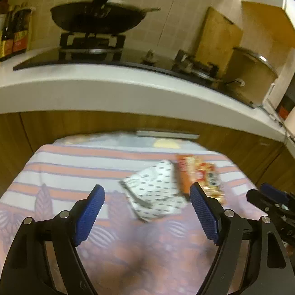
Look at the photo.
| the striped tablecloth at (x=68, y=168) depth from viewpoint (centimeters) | 17 |
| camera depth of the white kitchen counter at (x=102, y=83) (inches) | 7 |
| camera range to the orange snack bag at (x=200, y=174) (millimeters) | 213 |
